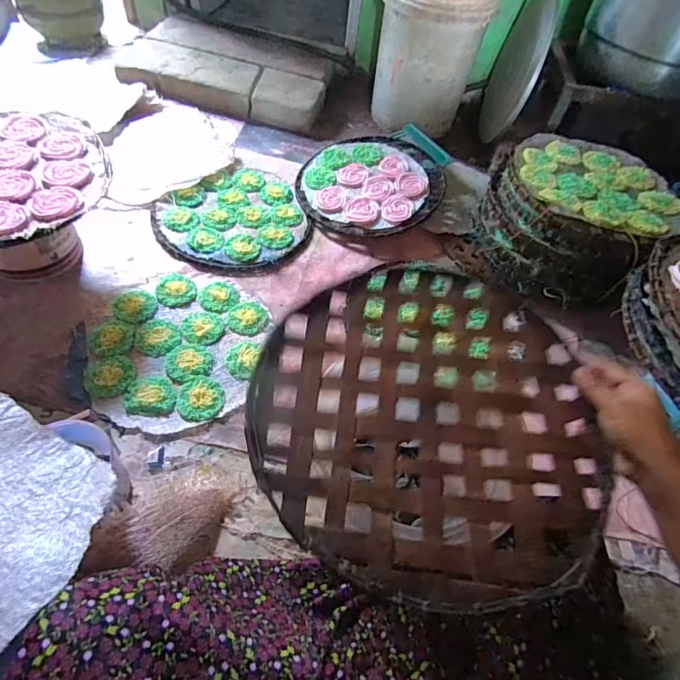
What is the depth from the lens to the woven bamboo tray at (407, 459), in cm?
44.8
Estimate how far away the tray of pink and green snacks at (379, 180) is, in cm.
107.9
